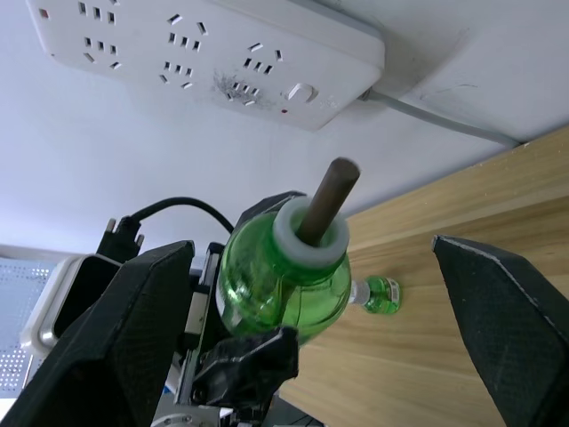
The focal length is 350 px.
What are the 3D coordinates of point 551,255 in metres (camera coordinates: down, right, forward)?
(0.033, 0.203, 0.261)

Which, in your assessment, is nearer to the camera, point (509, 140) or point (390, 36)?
point (390, 36)

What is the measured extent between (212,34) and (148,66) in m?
0.051

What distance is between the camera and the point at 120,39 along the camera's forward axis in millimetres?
185

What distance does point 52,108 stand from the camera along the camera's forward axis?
0.297m

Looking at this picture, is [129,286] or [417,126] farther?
[417,126]

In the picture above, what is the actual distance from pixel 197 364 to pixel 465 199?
297 millimetres

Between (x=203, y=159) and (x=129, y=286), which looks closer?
(x=129, y=286)

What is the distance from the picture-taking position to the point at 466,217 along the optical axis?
335mm

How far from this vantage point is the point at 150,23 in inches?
6.83

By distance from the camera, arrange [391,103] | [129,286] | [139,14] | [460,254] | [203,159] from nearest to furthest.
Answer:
[129,286], [460,254], [139,14], [391,103], [203,159]

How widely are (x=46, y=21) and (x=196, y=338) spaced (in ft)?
0.586

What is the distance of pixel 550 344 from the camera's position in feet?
0.199

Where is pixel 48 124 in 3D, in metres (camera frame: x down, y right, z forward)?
(-0.084, -0.225, 0.323)

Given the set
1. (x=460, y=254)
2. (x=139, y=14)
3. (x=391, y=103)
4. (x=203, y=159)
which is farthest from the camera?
(x=203, y=159)

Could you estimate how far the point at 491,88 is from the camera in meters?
0.243

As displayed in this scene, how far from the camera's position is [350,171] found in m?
0.084

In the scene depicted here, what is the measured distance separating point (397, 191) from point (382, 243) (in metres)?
0.070

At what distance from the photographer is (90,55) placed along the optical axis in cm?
19.9

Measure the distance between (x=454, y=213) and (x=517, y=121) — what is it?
0.105 m

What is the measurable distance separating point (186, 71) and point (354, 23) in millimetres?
101

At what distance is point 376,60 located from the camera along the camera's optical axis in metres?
0.192

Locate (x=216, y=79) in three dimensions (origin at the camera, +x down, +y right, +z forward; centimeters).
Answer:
(-8.2, -4.3, 21.2)
